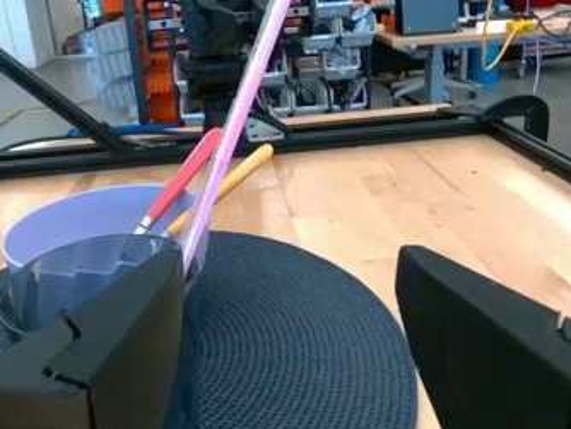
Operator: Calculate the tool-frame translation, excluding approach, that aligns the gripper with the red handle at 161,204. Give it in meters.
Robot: left by 0.068, then down by 0.118
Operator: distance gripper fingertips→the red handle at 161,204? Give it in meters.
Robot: 0.332
